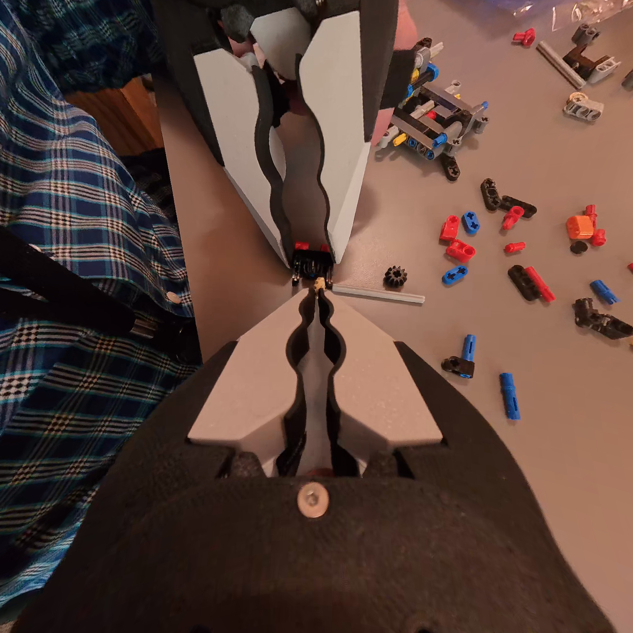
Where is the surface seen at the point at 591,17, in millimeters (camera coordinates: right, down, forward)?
(227, -247, 220)

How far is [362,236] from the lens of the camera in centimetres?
17.8

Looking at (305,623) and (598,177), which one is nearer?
(305,623)

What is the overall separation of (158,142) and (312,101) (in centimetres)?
64.7

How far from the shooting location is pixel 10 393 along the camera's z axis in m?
0.096

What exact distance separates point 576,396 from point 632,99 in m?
0.239

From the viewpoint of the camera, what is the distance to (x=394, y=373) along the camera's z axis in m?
0.082

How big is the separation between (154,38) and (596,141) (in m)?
0.337

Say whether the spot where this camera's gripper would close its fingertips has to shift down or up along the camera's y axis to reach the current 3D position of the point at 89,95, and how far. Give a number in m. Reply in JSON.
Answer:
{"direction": "up", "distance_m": 0.359}

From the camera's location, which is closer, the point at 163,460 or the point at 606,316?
the point at 163,460

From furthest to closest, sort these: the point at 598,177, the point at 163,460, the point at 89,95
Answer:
the point at 89,95
the point at 598,177
the point at 163,460

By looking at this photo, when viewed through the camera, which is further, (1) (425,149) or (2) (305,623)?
(1) (425,149)

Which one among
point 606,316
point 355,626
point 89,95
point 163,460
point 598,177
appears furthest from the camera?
point 89,95

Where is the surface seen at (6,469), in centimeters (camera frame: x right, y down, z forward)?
(-12.7, 6.2, 10.8)

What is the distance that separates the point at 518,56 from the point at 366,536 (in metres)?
0.347

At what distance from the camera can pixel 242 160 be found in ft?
0.427

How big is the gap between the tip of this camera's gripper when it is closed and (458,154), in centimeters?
15.2

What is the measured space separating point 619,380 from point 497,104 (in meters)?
0.210

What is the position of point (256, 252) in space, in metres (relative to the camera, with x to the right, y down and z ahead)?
(-0.040, -0.043, 0.179)

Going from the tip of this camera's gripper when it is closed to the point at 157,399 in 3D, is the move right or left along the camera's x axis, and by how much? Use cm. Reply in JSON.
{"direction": "left", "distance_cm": 10.6}

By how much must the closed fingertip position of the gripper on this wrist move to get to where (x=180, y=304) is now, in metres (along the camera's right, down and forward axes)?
(-0.100, 0.006, 0.042)

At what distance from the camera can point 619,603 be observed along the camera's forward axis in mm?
117

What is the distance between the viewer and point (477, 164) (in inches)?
7.52

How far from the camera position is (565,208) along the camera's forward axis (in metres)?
0.177

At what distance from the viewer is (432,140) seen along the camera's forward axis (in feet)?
0.599

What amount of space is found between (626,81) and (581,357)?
22.8 centimetres

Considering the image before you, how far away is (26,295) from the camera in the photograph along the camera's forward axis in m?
0.107
